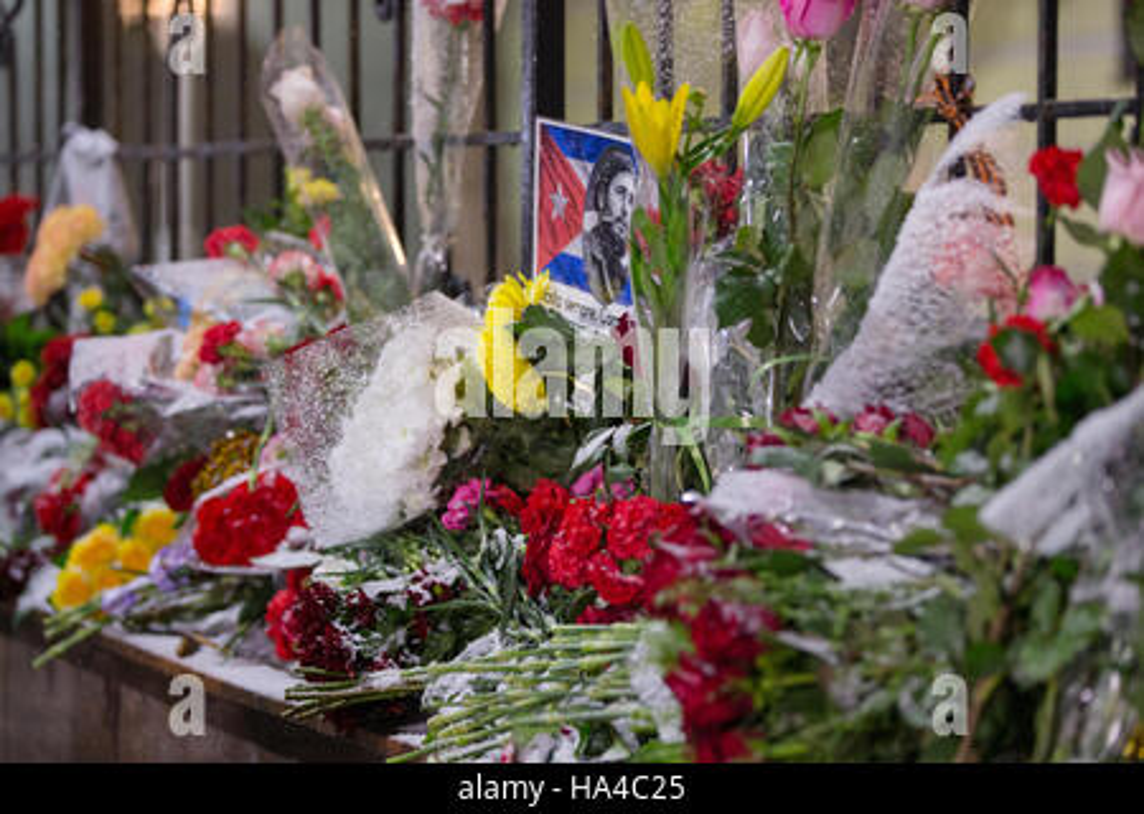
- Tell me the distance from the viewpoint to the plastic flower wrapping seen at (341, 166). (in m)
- 2.95 meters.
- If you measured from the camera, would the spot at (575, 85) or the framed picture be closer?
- The framed picture.
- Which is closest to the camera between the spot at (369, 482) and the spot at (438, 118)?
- The spot at (369, 482).
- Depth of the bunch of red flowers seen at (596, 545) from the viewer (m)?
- 2.12 meters.
